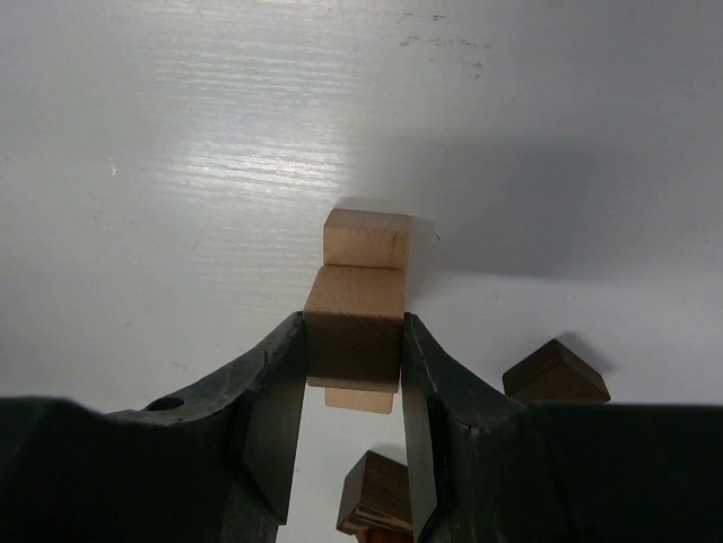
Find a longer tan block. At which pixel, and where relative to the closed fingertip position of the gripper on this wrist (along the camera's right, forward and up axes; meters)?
[365, 240], offset (0.004, 0.003, 0.028)

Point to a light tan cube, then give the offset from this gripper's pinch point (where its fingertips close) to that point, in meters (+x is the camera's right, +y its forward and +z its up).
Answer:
(354,322), offset (0.000, -0.013, 0.002)

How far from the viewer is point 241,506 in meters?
0.075

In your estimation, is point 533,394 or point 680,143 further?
point 533,394

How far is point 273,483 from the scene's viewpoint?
98mm

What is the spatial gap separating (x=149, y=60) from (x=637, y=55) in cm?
15.1

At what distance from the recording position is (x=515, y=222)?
0.158 m

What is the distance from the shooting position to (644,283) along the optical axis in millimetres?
164

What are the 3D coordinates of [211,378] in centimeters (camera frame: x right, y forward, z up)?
(-3.3, 9.2, -2.3)

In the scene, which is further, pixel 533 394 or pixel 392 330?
pixel 533 394

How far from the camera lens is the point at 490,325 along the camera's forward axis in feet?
0.598

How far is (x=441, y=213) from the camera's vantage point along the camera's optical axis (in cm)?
16.0

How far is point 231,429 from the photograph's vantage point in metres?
0.069

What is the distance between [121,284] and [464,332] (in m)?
0.151

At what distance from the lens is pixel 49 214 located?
180mm

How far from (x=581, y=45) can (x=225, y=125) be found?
11.5 centimetres

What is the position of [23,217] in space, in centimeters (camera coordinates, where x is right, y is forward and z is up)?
(-14.4, 18.2, 2.1)

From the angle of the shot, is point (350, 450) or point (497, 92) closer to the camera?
point (497, 92)

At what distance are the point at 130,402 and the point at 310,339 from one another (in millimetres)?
154
